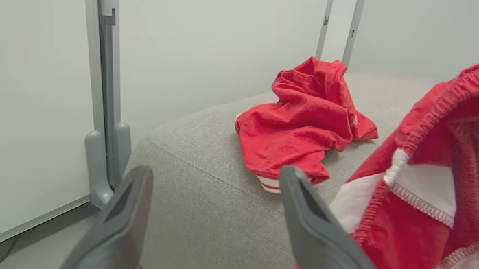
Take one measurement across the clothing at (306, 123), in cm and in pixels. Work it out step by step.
Physical span ≈ 16.6 cm
Edges: (242, 155), (352, 101)
Span in the image = sqrt((352 - 242)^2 + (155 - 101)^2) = 123 px
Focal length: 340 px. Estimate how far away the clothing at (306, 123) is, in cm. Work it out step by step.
Distance from the camera = focal length * physical span / span in the image = 340 * 16.6 / 123 = 45.9 cm
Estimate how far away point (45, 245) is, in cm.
75.6
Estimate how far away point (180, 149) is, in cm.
50.4
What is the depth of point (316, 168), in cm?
37.4
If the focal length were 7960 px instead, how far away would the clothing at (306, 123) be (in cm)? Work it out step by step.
Distance from the camera = focal length * physical span / span in the image = 7960 * 16.6 / 123 = 1074.3 cm
